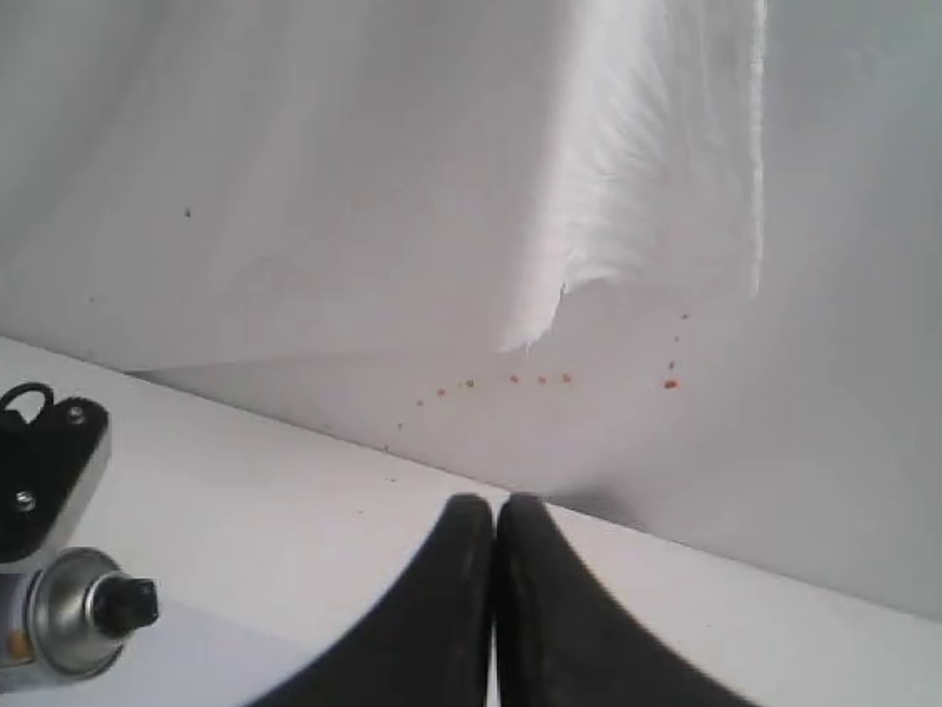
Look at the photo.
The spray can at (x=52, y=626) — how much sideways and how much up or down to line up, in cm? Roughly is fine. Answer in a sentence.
To face the spray can at (x=52, y=626) head-on, the hand should translate 17 centimetres to the left and 13 centimetres down.

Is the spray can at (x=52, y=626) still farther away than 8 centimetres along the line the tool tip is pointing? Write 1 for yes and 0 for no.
1

